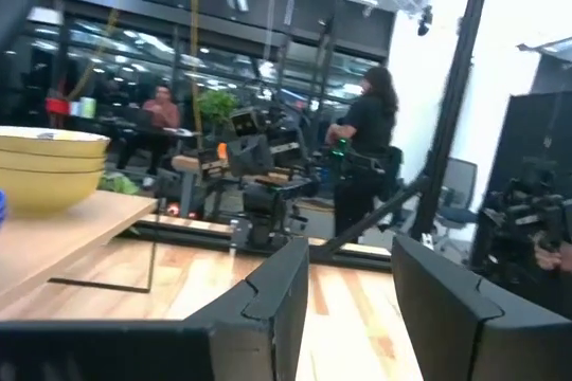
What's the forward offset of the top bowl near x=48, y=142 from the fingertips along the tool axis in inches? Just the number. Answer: 8.9
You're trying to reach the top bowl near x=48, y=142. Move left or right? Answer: left
